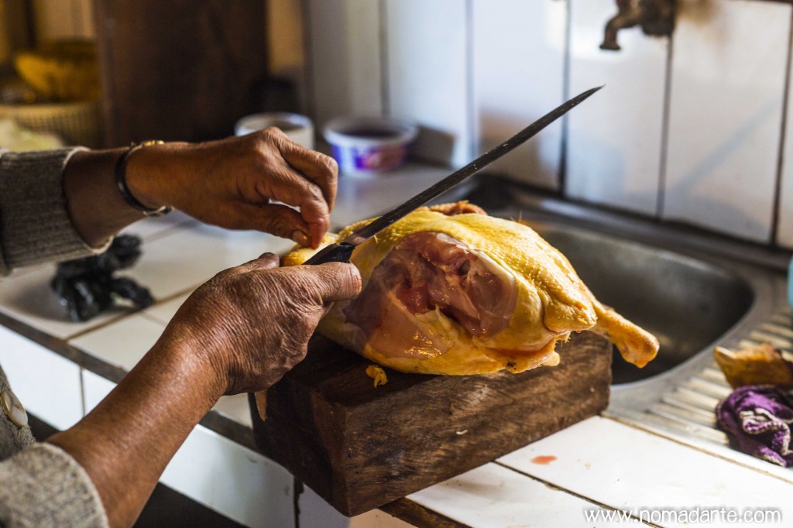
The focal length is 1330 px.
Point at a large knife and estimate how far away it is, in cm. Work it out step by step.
Pixel: (443, 186)
Opposite edges: (305, 262), (600, 87)
Apparent span = sqrt((600 - 305)^2 + (262 - 87)^2) = 343 px
True span: about 27.0 cm
Distance from the camera = focal length * true span / apparent span = 1330 * 27.0 / 343 = 104.7 cm
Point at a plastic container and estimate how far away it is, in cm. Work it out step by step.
Pixel: (369, 142)
Opposite edges: (330, 143), (415, 138)
Apparent span = sqrt((415 - 330)^2 + (143 - 138)^2) = 85 px
True span: about 11.0 cm
Distance from the camera = focal length * true span / apparent span = 1330 * 11.0 / 85 = 172.1 cm
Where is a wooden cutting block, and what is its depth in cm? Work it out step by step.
Pixel: (418, 421)
Opposite edges: (256, 443), (608, 389)
Apparent span = sqrt((608 - 256)^2 + (443 - 389)^2) = 356 px
True span: about 28.7 cm
Distance from the camera = focal length * true span / apparent span = 1330 * 28.7 / 356 = 107.2 cm
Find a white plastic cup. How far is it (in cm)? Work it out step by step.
Pixel: (281, 121)
Opposite edges: (238, 121), (313, 130)
Apparent span = sqrt((313 - 238)^2 + (130 - 121)^2) = 76 px
True span: about 9.6 cm
Distance from the camera = focal length * true span / apparent span = 1330 * 9.6 / 76 = 168.0 cm
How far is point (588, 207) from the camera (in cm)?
157.5
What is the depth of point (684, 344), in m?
1.462
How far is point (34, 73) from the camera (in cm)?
188.0
